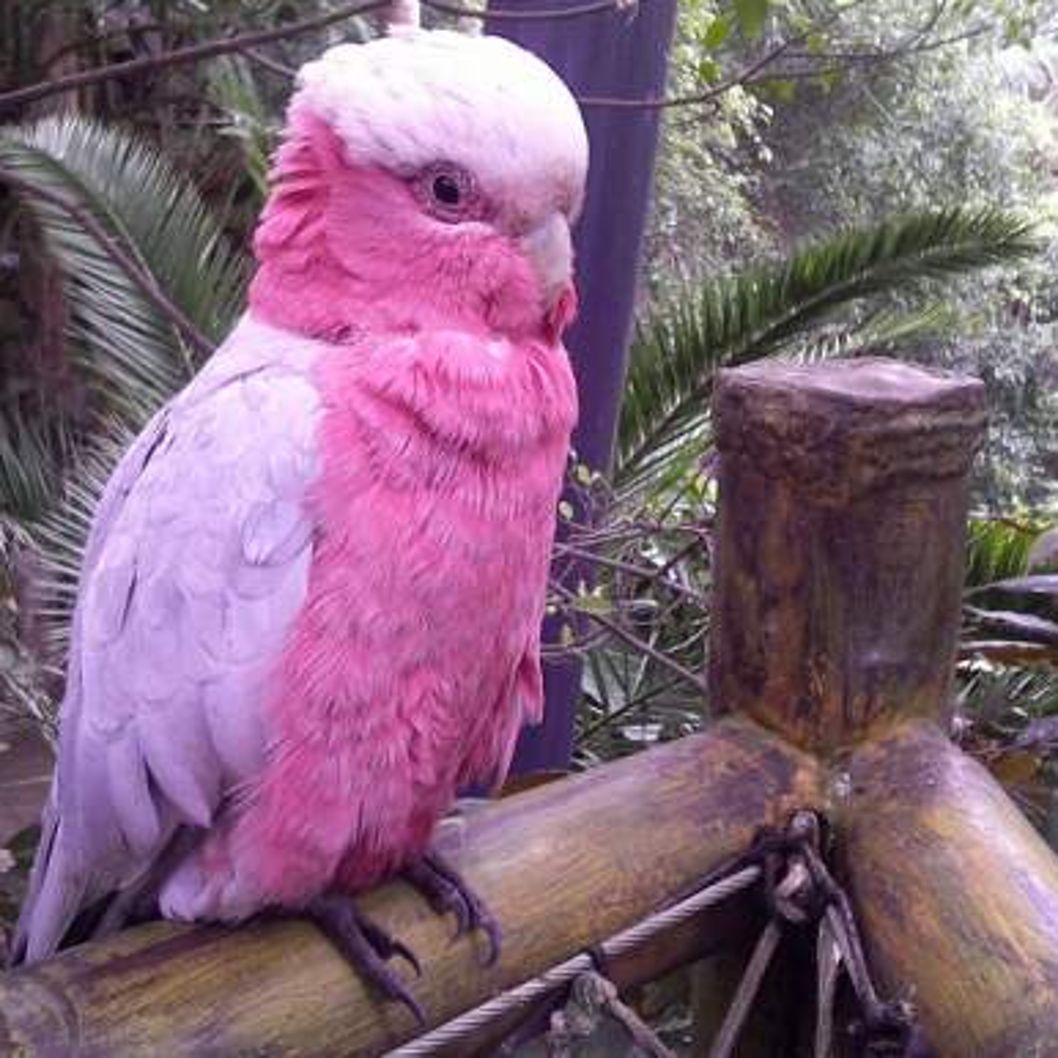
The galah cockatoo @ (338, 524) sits 25.6 inches from the camera.
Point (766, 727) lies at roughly 26.3 inches from the camera.
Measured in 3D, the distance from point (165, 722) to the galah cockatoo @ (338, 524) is 2.9 inches.
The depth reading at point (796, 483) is 25.6 inches.
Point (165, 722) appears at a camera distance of 25.9 inches.
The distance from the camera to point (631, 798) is 25.1 inches.
